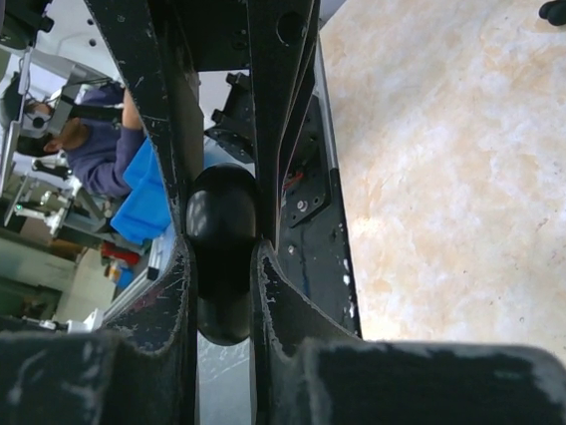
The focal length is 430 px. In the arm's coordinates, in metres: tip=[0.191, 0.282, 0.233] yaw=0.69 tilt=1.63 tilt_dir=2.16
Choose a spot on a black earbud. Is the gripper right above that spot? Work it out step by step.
Black earbud: pixel (560, 10)
Going straight down, the gripper lands at: (230, 248)
Gap right in the picture: about 0.137 m
Gap up in the picture: about 0.229 m
Picture right, in the arm's axes = (cos(yaw), sin(yaw)) = (cos(0.69), sin(0.69)) = (0.771, 0.637)
Picture up, in the arm's axes = (-sin(yaw), cos(yaw)) = (-0.637, 0.771)
Move = gap right * picture right + gap up * picture up = 0.137 * (0.771, 0.637) + 0.229 * (-0.637, 0.771) = (-0.040, 0.264) m
Target = tip + move = (0.191, 0.282) + (-0.040, 0.264) = (0.151, 0.546) m
Length of the move = sqrt((-0.040)^2 + 0.264^2) = 0.267 m
Lined up (within 0.02 m)? 0.267 >= 0.02, so no
